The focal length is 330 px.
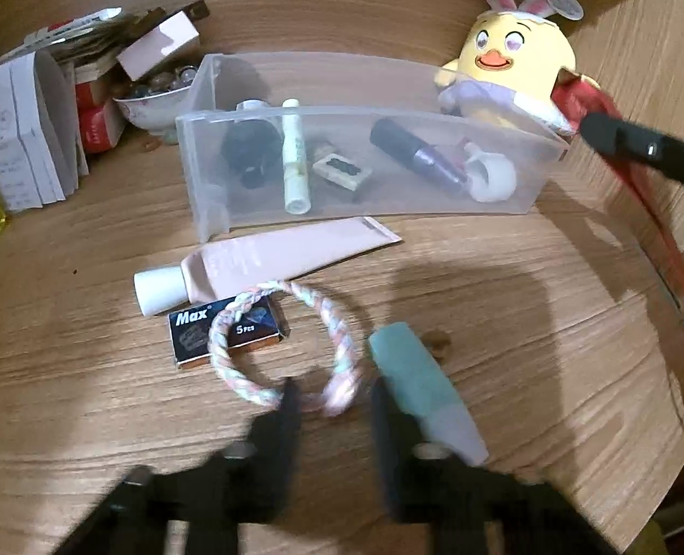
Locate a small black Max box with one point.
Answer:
(228, 331)

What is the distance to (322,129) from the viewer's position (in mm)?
153

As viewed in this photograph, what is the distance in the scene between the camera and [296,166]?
0.549ft

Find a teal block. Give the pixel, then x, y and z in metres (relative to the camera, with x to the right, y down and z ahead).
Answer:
(418, 382), at (0.031, 0.042, 0.126)

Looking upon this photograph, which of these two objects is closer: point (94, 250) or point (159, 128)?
point (94, 250)

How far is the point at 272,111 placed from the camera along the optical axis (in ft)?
0.451

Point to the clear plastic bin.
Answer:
(336,209)

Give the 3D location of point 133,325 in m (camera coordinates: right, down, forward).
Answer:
(-0.103, 0.022, 0.140)

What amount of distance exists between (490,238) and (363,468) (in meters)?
0.176

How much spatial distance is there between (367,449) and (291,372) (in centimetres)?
4.6

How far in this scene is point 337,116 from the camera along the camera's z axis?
0.148 meters

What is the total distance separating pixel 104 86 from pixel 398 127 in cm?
25.8

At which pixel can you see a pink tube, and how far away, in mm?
(260,266), 161 mm

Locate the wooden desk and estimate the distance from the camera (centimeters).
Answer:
(65, 415), 10.2 centimeters

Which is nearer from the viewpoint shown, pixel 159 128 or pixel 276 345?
pixel 276 345

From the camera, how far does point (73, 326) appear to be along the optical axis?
0.436ft

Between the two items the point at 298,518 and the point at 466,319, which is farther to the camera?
the point at 466,319

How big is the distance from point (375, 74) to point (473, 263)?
206mm

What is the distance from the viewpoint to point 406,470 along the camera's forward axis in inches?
2.73

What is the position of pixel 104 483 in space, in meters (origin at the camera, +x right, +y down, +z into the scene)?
(-0.096, 0.081, 0.089)

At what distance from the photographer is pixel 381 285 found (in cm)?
17.6

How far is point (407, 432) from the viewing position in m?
0.084
